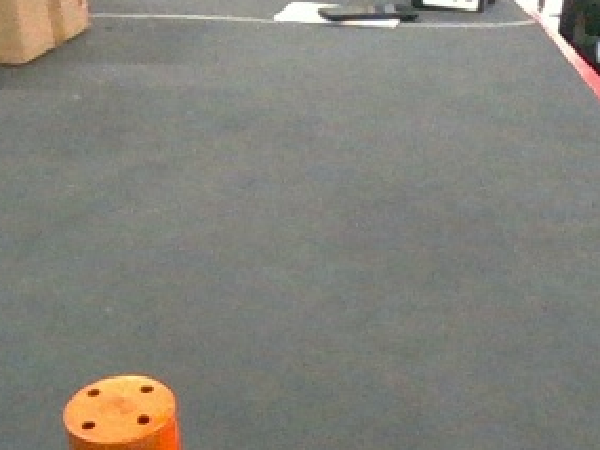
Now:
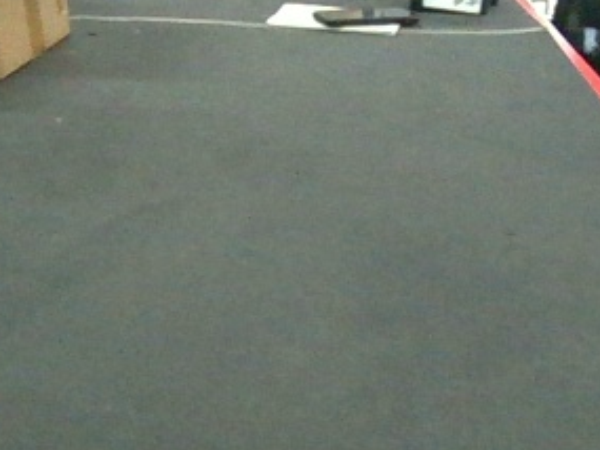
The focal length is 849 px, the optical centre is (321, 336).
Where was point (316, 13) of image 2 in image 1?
[321, 10]
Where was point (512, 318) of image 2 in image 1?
[478, 248]
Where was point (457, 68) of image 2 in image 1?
[451, 54]
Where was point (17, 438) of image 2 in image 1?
[29, 330]
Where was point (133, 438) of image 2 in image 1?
[130, 331]
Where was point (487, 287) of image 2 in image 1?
[457, 224]
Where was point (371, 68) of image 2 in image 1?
[369, 54]
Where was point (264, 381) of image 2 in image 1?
[248, 291]
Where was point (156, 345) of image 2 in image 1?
[155, 265]
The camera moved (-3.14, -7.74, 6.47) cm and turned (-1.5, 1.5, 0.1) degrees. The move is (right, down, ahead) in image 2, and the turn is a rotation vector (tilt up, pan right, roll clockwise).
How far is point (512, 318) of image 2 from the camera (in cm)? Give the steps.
Match in image 1: (478, 248)
Lens distortion: small
Corrected for the turn = (478, 248) rotated by (1.5, -1.5, -0.1) degrees = (455, 226)
Shift in y = 226 - 318 = -92 px
Pixels from centre = 226 - 336 = -110 px
Depth = (focal length × move down - pixels from centre × move ahead) / shift = (849 × (-7.74) - (-110) × 6.47) / (-92) = (-6571.26 - (-711.7)) / (-92) = -5859.56 / (-92) = 63.7 cm
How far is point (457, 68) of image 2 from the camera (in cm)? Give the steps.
Match in image 1: (451, 54)
Lens distortion: small
Corrected for the turn = (451, 54) rotated by (1.5, -1.5, -0.1) degrees = (429, 30)
Shift in y = 30 - 68 = -38 px
Pixels from centre = 30 - 336 = -306 px
Depth = (focal length × move down - pixels from centre × move ahead) / shift = (849 × (-7.74) - (-306) × 6.47) / (-38) = (-6571.26 - (-1979.82)) / (-38) = -4591.44 / (-38) = 120.8 cm
